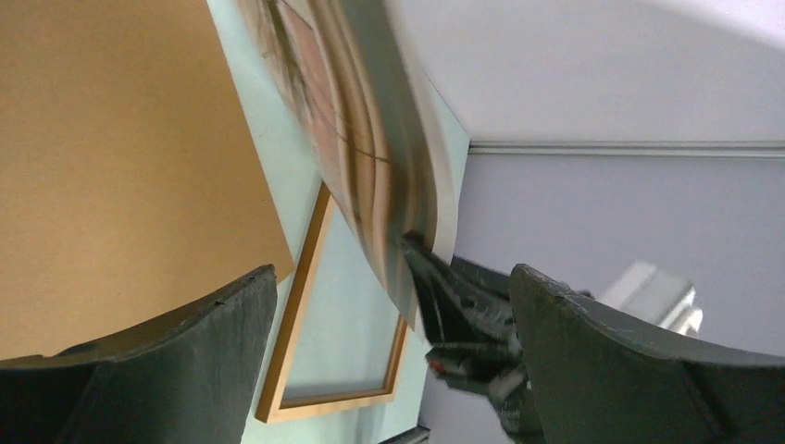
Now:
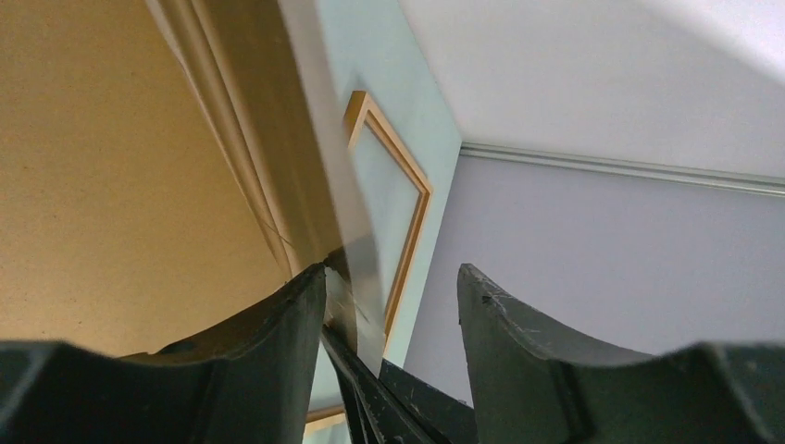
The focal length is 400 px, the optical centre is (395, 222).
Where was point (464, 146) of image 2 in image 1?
[472, 145]
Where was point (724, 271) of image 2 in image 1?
[744, 241]
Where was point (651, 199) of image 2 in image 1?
[661, 177]
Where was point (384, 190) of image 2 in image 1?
hidden
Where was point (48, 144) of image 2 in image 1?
[90, 151]
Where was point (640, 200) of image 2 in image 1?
[650, 179]
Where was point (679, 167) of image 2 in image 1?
[687, 142]
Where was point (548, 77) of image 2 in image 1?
[534, 67]
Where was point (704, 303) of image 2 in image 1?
[726, 276]
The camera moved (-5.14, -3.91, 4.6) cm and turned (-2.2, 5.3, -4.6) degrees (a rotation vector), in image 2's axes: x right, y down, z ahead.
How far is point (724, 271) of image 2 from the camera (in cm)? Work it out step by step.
In image 1: (744, 241)
Lens distortion: small
Without the rotation = (744, 241) rotated by (2.2, -5.3, 4.6) degrees = (681, 249)
Shift in x = 681 - 724 = -43 px
Pixels from centre = 681 - 395 = 286 px
Depth = (focal length * move right - pixels from centre * move ahead) / shift = (400 * (-5.14) - 286 * 4.6) / (-43) = (-2056 - 1315.6) / (-43) = -3371.6 / (-43) = 78.4 cm
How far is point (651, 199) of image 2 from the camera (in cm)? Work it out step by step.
In image 1: (661, 177)
Lens distortion: small
Without the rotation = (661, 177) rotated by (2.2, -5.3, 4.6) degrees = (615, 183)
Shift in x = 615 - 651 = -36 px
Pixels from centre = 615 - 395 = 220 px
Depth = (focal length * move right - pixels from centre * move ahead) / shift = (400 * (-5.14) - 220 * 4.6) / (-36) = (-2056 - 1012) / (-36) = -3068 / (-36) = 85.2 cm
